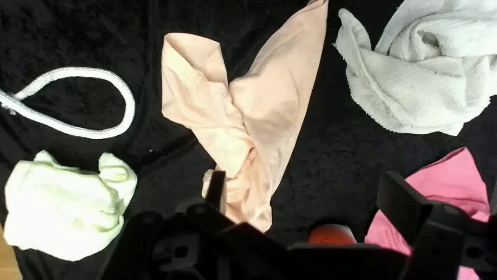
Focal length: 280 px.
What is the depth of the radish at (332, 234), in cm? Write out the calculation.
Physical size: about 6.9 cm
Endpoints: (309, 234), (353, 234)
Apparent size = 353 - 309 = 44 px
Depth = focal length * physical size / apparent size = 280 * 6.9 / 44 = 43.9 cm
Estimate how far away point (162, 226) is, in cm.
10.4
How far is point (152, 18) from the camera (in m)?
0.380
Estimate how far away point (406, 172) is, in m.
0.446
